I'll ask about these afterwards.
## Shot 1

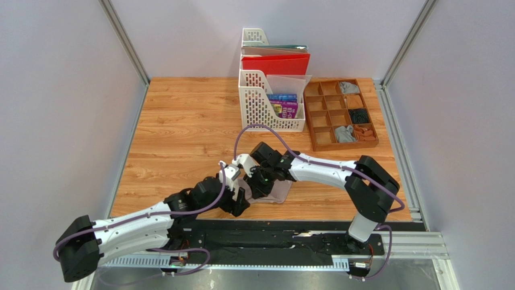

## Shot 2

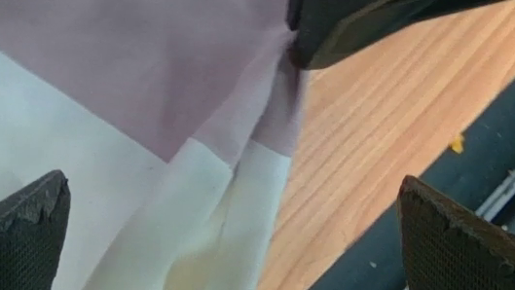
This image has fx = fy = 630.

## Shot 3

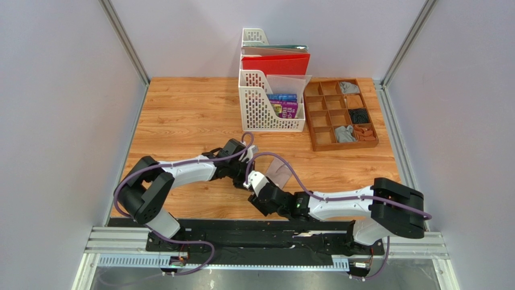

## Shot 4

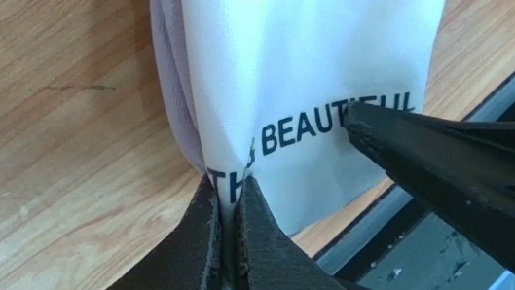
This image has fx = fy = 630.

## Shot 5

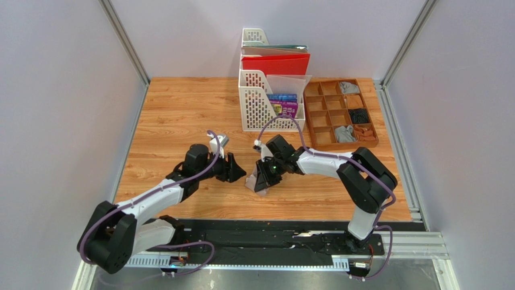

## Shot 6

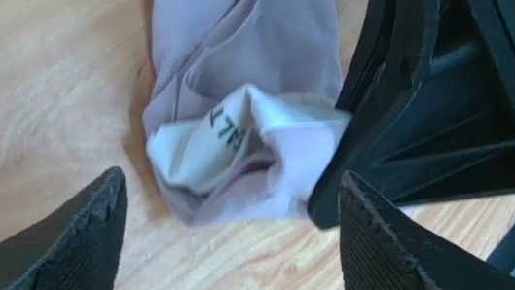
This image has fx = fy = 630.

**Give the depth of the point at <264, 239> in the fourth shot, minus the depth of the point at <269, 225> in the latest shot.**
-14.9 centimeters.

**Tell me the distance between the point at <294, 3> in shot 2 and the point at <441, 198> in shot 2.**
Approx. 5.6 centimeters.

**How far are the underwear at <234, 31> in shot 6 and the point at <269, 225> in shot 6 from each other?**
Approx. 7.8 centimeters.

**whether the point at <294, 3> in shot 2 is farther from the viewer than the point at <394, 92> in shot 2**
No.

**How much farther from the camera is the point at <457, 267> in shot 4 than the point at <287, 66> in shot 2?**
15.6 centimeters.

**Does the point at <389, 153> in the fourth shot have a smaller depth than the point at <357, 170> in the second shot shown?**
Yes.

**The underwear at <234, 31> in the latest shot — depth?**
Approx. 24.3 centimeters.

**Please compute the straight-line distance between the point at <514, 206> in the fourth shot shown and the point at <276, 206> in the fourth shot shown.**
Approx. 5.4 centimeters.

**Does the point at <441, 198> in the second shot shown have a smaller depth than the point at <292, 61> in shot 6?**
Yes.

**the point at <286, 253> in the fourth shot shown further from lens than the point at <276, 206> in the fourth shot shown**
No.

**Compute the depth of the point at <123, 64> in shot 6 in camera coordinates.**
Approx. 22.2 centimeters.

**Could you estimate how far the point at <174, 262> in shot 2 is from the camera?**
Approx. 17.1 centimeters.

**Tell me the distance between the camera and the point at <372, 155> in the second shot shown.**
Approx. 22.0 centimeters.

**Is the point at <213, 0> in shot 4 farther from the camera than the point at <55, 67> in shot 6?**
No.

